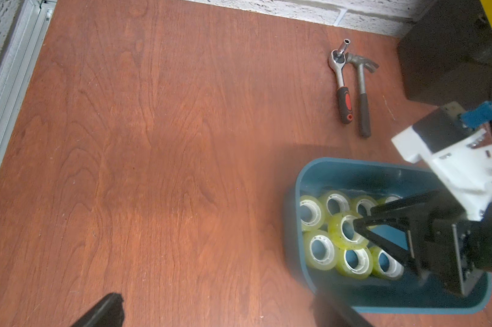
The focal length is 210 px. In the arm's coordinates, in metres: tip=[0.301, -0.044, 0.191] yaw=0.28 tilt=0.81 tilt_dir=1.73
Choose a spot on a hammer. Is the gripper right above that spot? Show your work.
Hammer: pixel (362, 88)
Going straight down, the gripper lands at: (203, 270)
Offset right in the picture ≈ 0.286 m
Offset up in the picture ≈ 0.293 m
Picture right, in the arm's axes = (cos(yaw), sin(yaw)) = (cos(0.28), sin(0.28)) = (0.961, 0.276)
Picture up, in the arm's axes = (-sin(yaw), cos(yaw)) = (-0.276, 0.961)
Move = offset right * picture right + offset up * picture up = 0.286 * (0.961, 0.276) + 0.293 * (-0.276, 0.961) = (0.194, 0.361) m
New position = tip + move = (0.301, -0.044) + (0.194, 0.361) = (0.495, 0.317) m
Distance to move = sqrt(0.194^2 + 0.361^2) = 0.410 m
Lined up (within 0.02 m)? 0.410 >= 0.02, so no
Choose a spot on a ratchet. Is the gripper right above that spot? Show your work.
Ratchet: pixel (343, 92)
Going straight down, the gripper lands at: (203, 270)
Offset right in the picture ≈ 0.242 m
Offset up in the picture ≈ 0.277 m
Picture right, in the arm's axes = (cos(yaw), sin(yaw)) = (cos(0.28), sin(0.28)) = (0.961, 0.276)
Picture up, in the arm's axes = (-sin(yaw), cos(yaw)) = (-0.276, 0.961)
Move = offset right * picture right + offset up * picture up = 0.242 * (0.961, 0.276) + 0.277 * (-0.276, 0.961) = (0.156, 0.333) m
New position = tip + move = (0.301, -0.044) + (0.156, 0.333) = (0.457, 0.289) m
Distance to move = sqrt(0.156^2 + 0.333^2) = 0.368 m
Lined up (within 0.02 m)? 0.368 >= 0.02, so no
